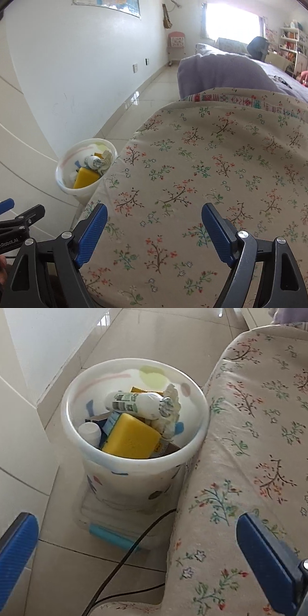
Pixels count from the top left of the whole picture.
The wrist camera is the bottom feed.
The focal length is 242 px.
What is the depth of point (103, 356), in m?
0.879
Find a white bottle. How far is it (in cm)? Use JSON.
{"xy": [137, 403], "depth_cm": 32.1}
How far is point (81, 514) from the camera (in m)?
0.397
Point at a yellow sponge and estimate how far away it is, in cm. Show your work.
Location: (131, 437)
Edge pixels: (112, 430), (152, 453)
Size in pixels = √((152 - 112)² + (453 - 430)²) = 46 px
True size ≈ 6.2 cm
Depth = focal length · true size / size in pixels = 242 · 6.2 / 46 = 32.6 cm
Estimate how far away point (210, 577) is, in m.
0.172
